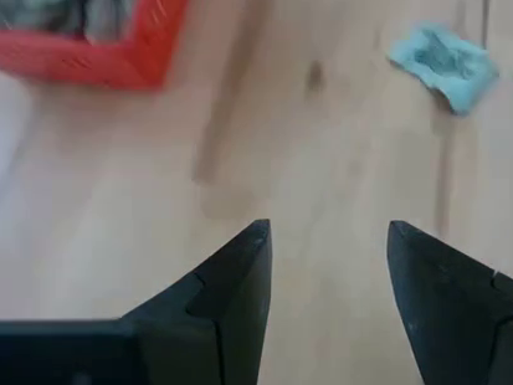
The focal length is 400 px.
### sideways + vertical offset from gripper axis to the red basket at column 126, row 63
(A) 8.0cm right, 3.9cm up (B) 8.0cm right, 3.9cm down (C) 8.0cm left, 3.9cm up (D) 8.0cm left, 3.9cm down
(C) 8.0cm left, 3.9cm up

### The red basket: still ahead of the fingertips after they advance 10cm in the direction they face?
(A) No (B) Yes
(A) No

